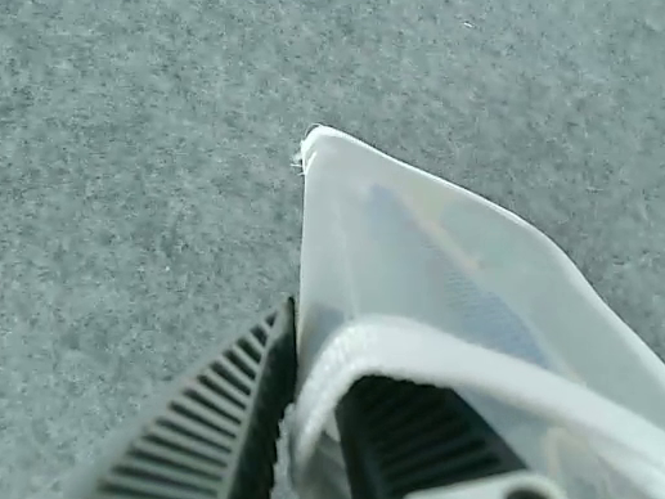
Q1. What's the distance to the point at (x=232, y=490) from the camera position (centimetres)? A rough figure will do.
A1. Its depth is about 8 cm.

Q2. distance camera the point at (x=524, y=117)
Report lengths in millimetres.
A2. That's 291 mm.

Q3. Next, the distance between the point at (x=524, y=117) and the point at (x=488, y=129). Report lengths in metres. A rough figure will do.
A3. Straight line: 0.02 m.

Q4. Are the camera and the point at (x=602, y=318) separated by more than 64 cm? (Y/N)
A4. N.

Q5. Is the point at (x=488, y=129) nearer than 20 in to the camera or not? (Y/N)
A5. Y.

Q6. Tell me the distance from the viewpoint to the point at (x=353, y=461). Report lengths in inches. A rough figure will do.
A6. About 4 in.

